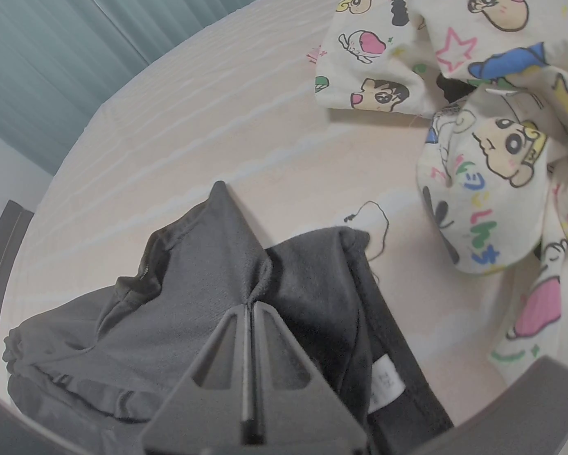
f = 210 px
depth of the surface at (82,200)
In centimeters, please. 28.7 cm
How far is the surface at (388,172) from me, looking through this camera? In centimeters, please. 13.2 cm
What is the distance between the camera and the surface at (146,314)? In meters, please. 0.132 m
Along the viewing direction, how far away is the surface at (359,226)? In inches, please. 4.9 in
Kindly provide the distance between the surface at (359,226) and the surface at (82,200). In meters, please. 0.452 m
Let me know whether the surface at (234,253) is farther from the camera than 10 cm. yes
